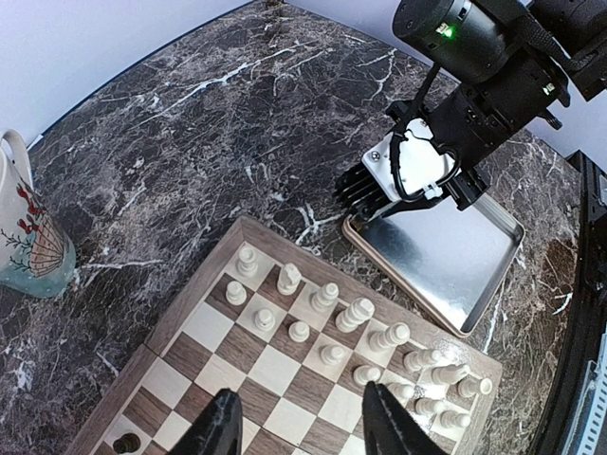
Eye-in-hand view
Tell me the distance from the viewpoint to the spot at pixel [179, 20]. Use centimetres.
Roughly 46.7 centimetres from the viewpoint.
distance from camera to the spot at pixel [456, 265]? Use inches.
Somewhere near 12.4 inches.
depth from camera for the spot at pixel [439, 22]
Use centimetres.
Estimated at 14.1 centimetres.
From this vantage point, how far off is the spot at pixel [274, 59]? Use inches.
Looks like 17.5 inches.
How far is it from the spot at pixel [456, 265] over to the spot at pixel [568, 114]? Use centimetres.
I get 43.7 centimetres.
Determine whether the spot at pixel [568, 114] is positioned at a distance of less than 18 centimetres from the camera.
no
